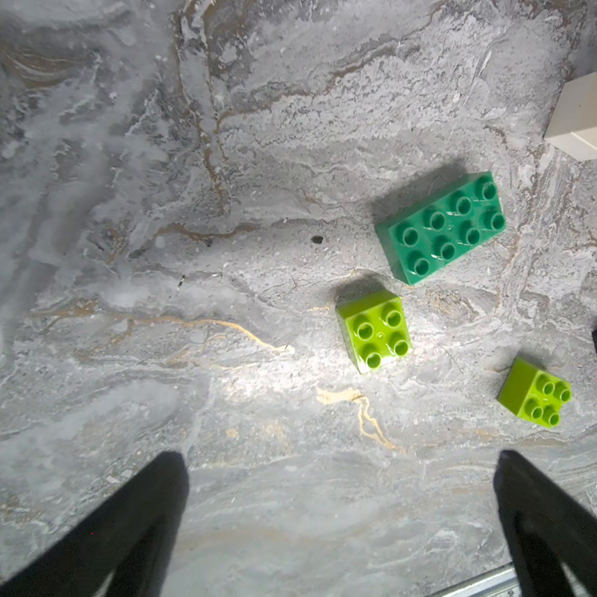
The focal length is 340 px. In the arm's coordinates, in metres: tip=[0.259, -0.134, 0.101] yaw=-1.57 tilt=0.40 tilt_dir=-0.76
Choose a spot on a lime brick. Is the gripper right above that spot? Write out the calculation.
Lime brick: pixel (374, 330)
Where the gripper would land: (295, 355)
Offset right in the image ≈ 0.037 m
Offset up in the image ≈ 0.016 m
Image right, in the arm's axes = (cos(yaw), sin(yaw)) = (cos(-1.57), sin(-1.57)) = (0.001, -1.000)
Image up, in the arm's axes = (-sin(yaw), cos(yaw)) = (1.000, 0.001)
Move = offset right × image right + offset up × image up = 0.037 × (0.001, -1.000) + 0.016 × (1.000, 0.001) = (0.016, -0.037) m
New position = tip + move = (0.259, -0.134) + (0.016, -0.037) = (0.275, -0.171) m
Length of the move = √(0.016² + (-0.037)²) = 0.040 m
Lined up (within 0.02 m)? 0.040 ≥ 0.02, so no
